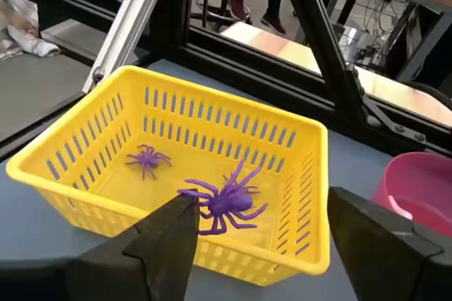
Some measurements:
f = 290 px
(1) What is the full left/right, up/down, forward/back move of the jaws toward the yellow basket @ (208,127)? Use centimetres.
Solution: left 3.2, then up 0.2, then forward 11.5
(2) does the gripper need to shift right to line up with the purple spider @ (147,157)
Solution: No
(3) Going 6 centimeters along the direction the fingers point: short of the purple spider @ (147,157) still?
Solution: Yes
